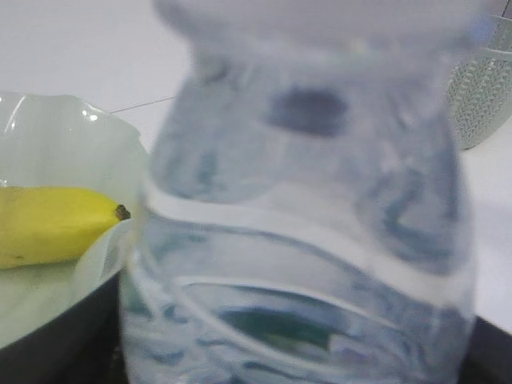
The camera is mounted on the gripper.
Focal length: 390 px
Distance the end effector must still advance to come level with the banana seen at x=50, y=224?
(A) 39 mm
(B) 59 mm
B
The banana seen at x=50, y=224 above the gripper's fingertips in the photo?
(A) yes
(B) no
A
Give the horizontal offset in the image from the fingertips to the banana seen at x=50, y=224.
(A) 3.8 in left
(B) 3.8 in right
A
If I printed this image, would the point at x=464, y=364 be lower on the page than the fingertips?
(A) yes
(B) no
A
